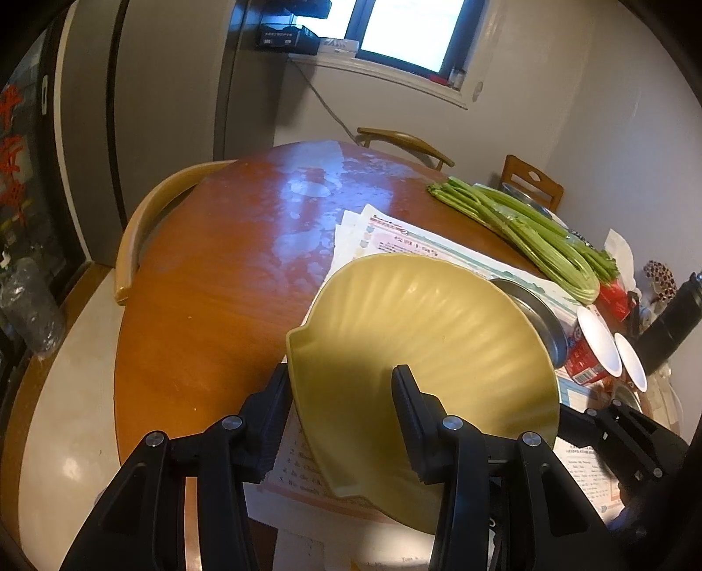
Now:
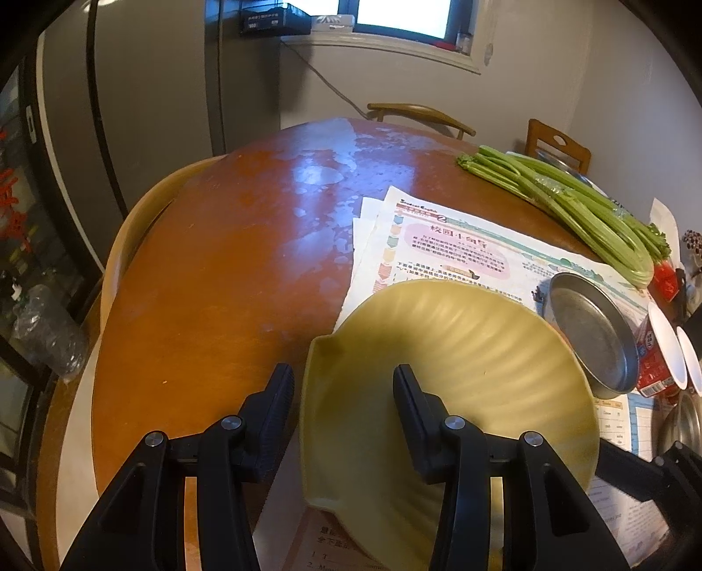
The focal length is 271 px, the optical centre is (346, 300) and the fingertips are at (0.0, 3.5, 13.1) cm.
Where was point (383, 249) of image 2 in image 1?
[356, 248]
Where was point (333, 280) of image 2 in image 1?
[318, 264]
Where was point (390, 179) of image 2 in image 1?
[367, 198]
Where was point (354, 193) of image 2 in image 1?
[337, 206]
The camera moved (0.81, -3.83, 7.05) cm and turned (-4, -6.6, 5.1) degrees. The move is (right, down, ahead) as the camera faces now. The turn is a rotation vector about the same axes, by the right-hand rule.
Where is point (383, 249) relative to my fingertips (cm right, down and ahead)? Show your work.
Match in image 1: (356, 248)
Lens distortion: small
With the camera's turn undone = (356, 248) rotated by (4, 6.6, -5.1) degrees = (382, 225)
Shift in y = 225 − 249 = -24 px
Pixels from centre = 225 − 300 = -75 px
Depth = (focal length × move down − pixels from centre × move ahead) / shift = (271 × (-3.83) − (-75) × 7.05) / (-24) = (-1037.93 − (-528.75)) / (-24) = -509.18 / (-24) = 21.2 cm
Right of the camera = (x − centre x) × depth / focal length = (383 − 346) × 21.2 / 271 = 2.9 cm
Down from the camera = (y − centre y) × depth / focal length = (249 − 300) × 21.2 / 271 = -4.0 cm
Offset = (right, down, depth) − fingertips = (2.9, -4.0, 21.2) − (0.0, 3.5, 13.1) = (2.9, -7.5, 8.1) cm
Would closing now pinch that exact spot? no
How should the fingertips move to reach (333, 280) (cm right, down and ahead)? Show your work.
Match in image 1: (318, 264)
Lens distortion: small
With the camera's turn undone = (318, 264) rotated by (4, 6.6, -5.1) degrees = (345, 246)
Shift in y = 246 − 280 = -34 px
Pixels from centre = 246 − 300 = -54 px
Depth = (focal length × move down − pixels from centre × move ahead) / shift = (271 × (-3.83) − (-54) × 7.05) / (-34) = (-1037.93 − (-380.7)) / (-34) = -657.23 / (-34) = 19.3 cm
Right of the camera = (x − centre x) × depth / focal length = (333 − 346) × 19.3 / 271 = -0.9 cm
Down from the camera = (y − centre y) × depth / focal length = (280 − 300) × 19.3 / 271 = -1.4 cm
Offset = (right, down, depth) − fingertips = (-0.9, -1.4, 19.3) − (0.0, 3.5, 13.1) = (-0.9, -4.9, 6.2) cm
Would closing now pinch that exact spot? no
